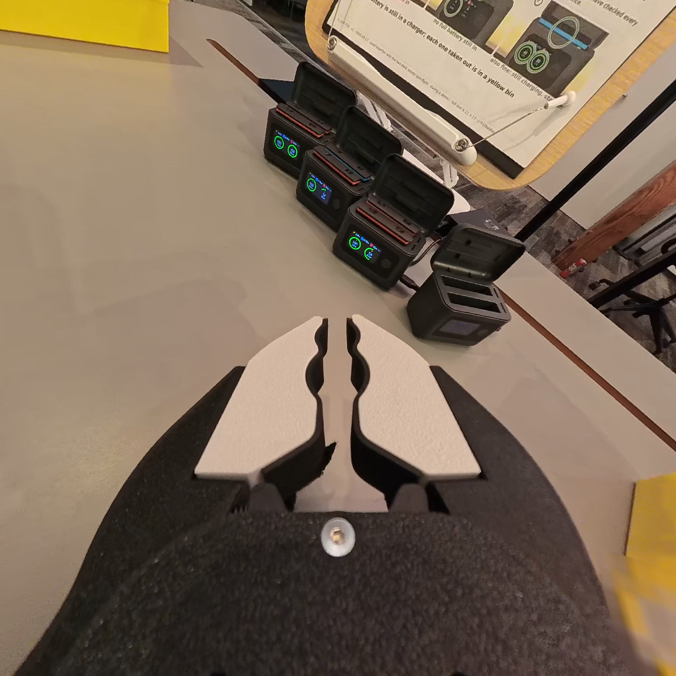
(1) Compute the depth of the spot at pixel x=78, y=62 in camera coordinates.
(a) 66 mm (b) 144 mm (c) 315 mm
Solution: c
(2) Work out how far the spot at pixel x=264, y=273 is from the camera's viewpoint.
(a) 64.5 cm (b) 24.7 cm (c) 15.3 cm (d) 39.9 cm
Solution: b
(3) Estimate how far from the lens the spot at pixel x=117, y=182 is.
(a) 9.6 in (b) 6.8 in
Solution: a
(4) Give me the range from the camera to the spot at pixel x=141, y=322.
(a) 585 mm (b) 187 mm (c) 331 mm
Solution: b
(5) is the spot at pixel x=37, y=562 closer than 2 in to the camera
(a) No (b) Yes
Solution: a
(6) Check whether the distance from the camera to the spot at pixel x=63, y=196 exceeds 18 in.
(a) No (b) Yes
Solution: a
